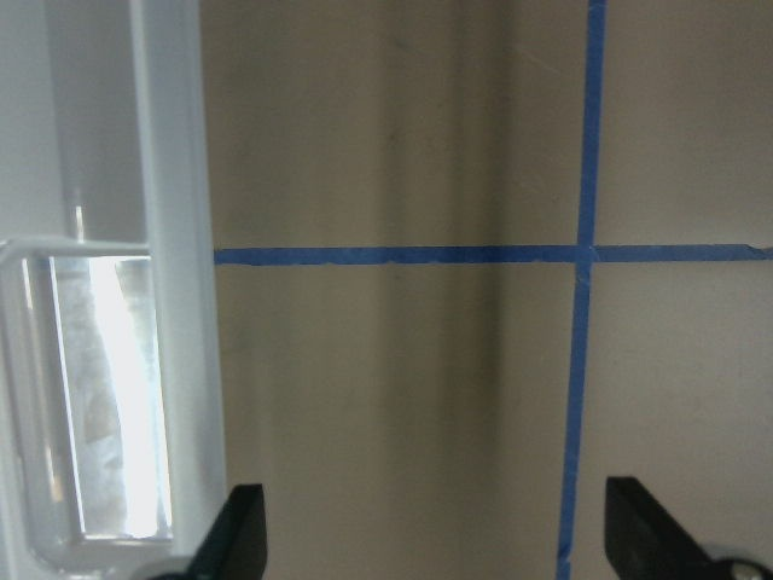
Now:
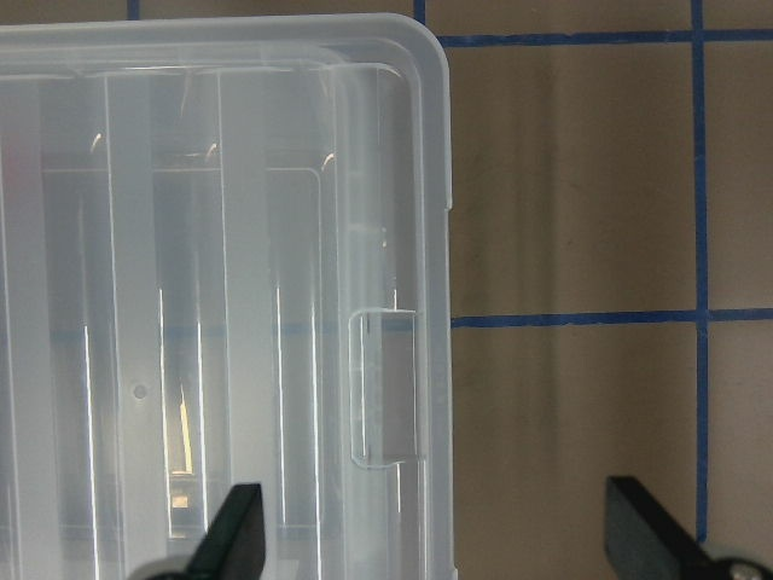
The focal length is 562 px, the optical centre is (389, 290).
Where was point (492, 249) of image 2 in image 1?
[272, 144]
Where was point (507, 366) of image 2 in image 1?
[298, 324]
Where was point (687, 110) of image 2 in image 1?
out of view
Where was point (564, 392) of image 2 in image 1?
[382, 361]
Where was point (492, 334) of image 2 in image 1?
[274, 275]
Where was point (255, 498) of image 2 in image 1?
on the gripper
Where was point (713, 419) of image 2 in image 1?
[590, 399]
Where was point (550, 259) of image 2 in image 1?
[363, 162]
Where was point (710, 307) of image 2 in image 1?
[597, 242]
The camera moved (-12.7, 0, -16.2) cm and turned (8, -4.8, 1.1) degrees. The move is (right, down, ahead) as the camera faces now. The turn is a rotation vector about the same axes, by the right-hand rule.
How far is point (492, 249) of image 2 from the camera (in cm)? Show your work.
In image 1: (272, 144)
Lens distortion: small
With the camera's turn undone = (272, 144) rotated by (-8, 4.8, -1.1) degrees = (321, 229)
Disparity in x = 321 - 492 = -171 px
Pixels from centre = 321 - 389 = -68 px
Depth = (focal length * move right - pixels from centre * move ahead) / disparity = (562 * (-12.7) - (-68) * (-16.2)) / (-171) = (-7137.4 - 1101.6) / (-171) = -8239 / (-171) = 48.2 cm
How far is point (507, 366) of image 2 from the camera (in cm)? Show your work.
In image 1: (298, 324)
Lens distortion: small
With the camera's turn undone = (298, 324) rotated by (-8, 4.8, -1.1) degrees = (346, 405)
Disparity in x = 346 - 507 = -161 px
Pixels from centre = 346 - 389 = -43 px
Depth = (focal length * move right - pixels from centre * move ahead) / disparity = (562 * (-12.7) - (-43) * (-16.2)) / (-161) = (-7137.4 - 696.6) / (-161) = -7834 / (-161) = 48.7 cm
